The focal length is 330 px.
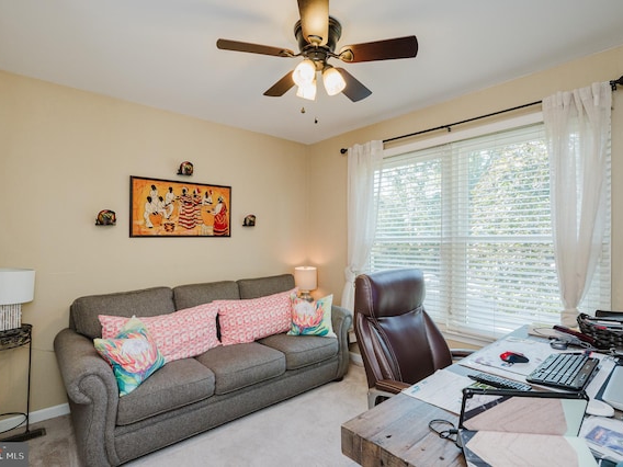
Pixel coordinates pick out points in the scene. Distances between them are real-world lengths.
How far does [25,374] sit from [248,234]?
2181 mm

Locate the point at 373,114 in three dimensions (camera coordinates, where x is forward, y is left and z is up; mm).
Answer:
(3319, -611, 1181)

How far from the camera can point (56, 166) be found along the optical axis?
2.57m

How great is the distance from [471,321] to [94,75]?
140 inches

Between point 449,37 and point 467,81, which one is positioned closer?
point 449,37

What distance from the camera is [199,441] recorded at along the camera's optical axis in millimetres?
2218

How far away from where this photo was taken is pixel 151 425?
2035 millimetres

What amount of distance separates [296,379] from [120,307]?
152cm

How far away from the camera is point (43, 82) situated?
2515 mm

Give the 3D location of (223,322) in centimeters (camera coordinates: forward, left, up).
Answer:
(285, 76, -77)

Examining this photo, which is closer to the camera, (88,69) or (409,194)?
(88,69)

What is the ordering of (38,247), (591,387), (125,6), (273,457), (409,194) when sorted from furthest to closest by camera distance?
(409,194)
(38,247)
(273,457)
(125,6)
(591,387)

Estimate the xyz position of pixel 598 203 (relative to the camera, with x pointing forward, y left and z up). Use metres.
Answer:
(2.15, -1.82, 0.19)

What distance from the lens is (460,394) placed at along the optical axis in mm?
1119

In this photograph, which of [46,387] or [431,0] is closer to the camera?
[431,0]

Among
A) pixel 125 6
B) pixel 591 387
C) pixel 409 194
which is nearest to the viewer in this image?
pixel 591 387

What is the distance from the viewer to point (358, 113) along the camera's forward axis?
328 cm

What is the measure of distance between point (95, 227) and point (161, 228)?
524 mm

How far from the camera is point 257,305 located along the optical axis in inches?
119

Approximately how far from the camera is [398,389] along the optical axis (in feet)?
4.55

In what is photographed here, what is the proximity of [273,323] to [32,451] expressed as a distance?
5.94ft

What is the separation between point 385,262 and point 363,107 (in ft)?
5.10

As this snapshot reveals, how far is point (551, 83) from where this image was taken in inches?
95.3
